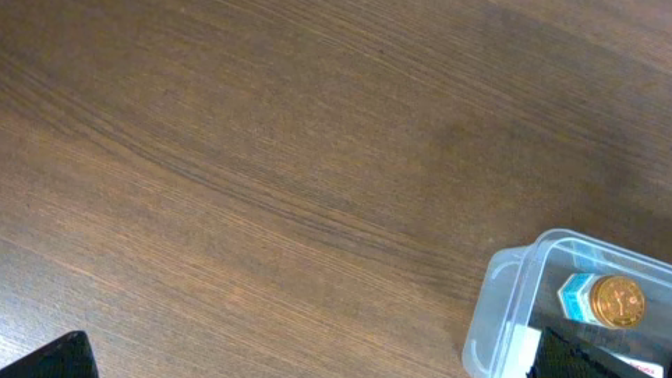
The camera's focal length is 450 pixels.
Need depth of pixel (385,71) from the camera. 16.6 in
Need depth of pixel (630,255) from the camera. 12.0 in
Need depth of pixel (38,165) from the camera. 15.1 in
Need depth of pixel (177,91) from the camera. 15.8 in
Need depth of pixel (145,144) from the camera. 15.5 in
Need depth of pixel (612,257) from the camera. 12.2 in
